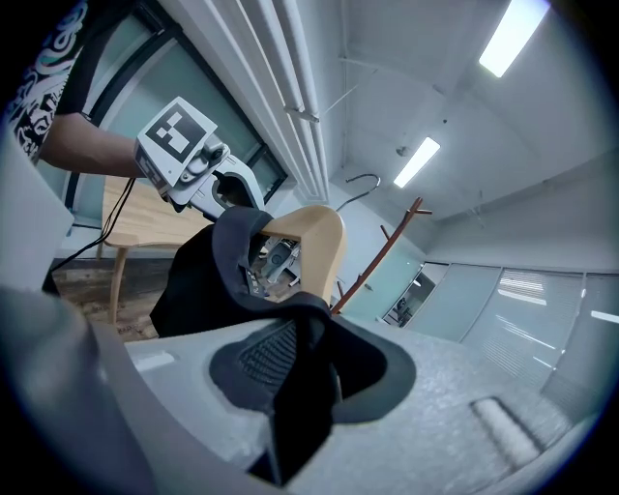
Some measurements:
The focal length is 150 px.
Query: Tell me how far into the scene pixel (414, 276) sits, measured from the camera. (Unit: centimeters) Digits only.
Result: 310.1
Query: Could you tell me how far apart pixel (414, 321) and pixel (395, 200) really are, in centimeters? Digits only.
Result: 279.2
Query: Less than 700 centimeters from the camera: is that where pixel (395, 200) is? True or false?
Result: true
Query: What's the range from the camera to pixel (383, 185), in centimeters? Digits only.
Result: 339.3
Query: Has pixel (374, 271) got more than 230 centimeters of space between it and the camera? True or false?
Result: true
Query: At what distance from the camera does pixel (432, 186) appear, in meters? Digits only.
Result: 2.288
